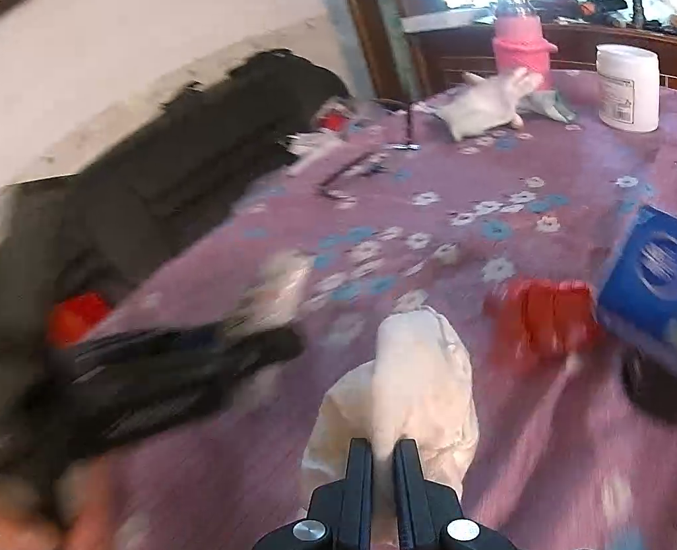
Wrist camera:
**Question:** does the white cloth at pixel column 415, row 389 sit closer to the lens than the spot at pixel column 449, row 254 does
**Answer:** Yes.

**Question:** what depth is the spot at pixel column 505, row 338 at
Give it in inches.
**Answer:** 7.6 inches.

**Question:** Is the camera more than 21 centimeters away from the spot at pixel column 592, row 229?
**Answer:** Yes.

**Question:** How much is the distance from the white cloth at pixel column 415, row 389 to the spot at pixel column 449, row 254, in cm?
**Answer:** 17.9 centimeters.

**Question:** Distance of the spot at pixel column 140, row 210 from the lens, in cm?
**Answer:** 110.1 centimeters.

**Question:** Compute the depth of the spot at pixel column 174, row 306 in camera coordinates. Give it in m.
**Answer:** 0.356 meters.

